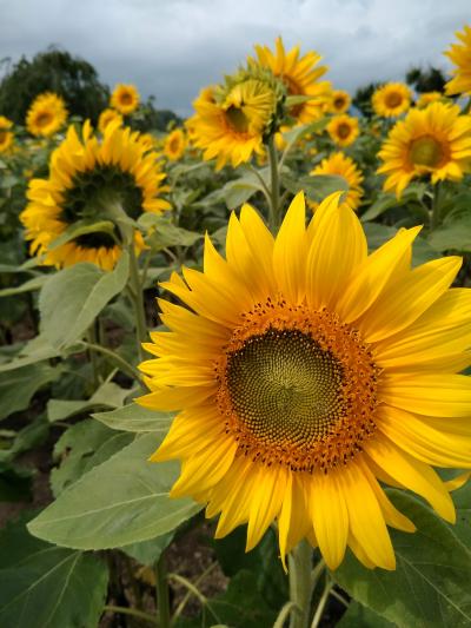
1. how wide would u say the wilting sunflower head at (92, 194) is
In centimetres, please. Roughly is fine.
About 17 centimetres across.
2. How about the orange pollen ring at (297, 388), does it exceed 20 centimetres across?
No.
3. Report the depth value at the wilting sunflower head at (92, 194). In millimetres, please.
About 998 millimetres.
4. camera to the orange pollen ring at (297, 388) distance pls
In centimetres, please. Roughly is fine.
61 centimetres or so.
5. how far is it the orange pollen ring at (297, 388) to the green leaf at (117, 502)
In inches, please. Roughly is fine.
It comes to 6 inches.
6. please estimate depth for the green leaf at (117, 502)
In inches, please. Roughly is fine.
About 24 inches.
